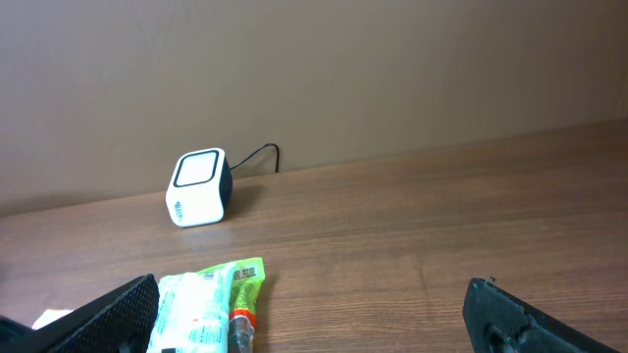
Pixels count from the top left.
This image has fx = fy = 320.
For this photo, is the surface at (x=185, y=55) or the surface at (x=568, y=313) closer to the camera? Depth-wise, of the surface at (x=185, y=55) and the surface at (x=568, y=313), the nearer is the surface at (x=568, y=313).
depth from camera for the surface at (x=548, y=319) Along the camera's viewing axis, the surface at (x=548, y=319) is 2.7 inches out.
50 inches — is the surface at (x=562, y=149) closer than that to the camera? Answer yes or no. yes
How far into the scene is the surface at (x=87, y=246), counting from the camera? The range from the camera to the surface at (x=87, y=246) is 20.7 inches.
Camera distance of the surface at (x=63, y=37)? Relative to the camera, the surface at (x=63, y=37) sits at a depth of 22.0 inches.
